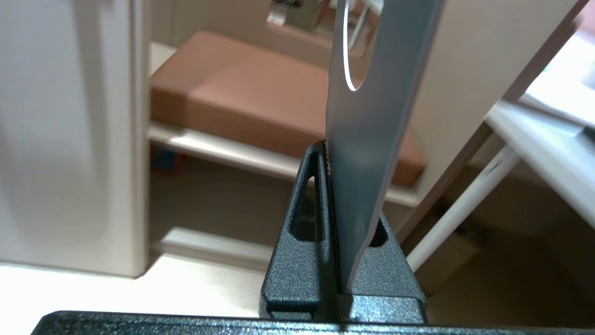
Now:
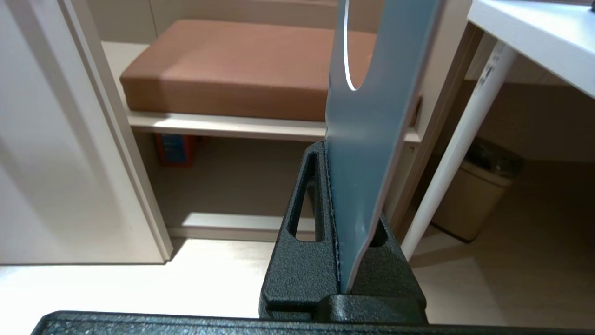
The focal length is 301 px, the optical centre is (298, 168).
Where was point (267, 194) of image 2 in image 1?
[251, 219]
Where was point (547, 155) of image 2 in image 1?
[496, 223]
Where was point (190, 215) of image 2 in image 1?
[171, 231]
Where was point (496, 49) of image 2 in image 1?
[505, 149]
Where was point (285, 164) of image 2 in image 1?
[272, 190]
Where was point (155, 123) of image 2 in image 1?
[171, 139]
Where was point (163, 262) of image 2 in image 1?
[135, 276]
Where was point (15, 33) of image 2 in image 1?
[70, 32]
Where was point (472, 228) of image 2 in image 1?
[434, 284]
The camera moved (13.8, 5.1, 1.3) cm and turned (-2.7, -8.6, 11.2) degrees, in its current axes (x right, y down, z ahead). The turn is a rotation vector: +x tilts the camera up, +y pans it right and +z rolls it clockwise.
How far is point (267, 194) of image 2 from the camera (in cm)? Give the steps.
Same point in image 1: (251, 219)
Lens distortion: small
Without the rotation = (251, 219) rotated by (2.7, 8.6, -11.2) degrees = (306, 208)
Parallax in x = 306 − 267 = 39 px
Pixels from centre = 306 − 298 = 8 px
Depth = (focal length × move right − pixels from centre × move ahead) ÷ parallax = (301 × 13.8 − 8 × 1.3) ÷ 39 = (4153.8 − 10.4) ÷ 39 = 4143.4 ÷ 39 = 106.2 cm
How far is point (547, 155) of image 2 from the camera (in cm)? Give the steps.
Same point in image 1: (496, 223)
Lens distortion: small
Without the rotation = (496, 223) rotated by (2.7, 8.6, -11.2) degrees = (574, 166)
Parallax in x = 574 − 547 = 27 px
Pixels from centre = 574 − 298 = 276 px
Depth = (focal length × move right − pixels from centre × move ahead) ÷ parallax = (301 × 13.8 − 276 × 1.3) ÷ 27 = (4153.8 − 358.8) ÷ 27 = 3795 ÷ 27 = 140.6 cm
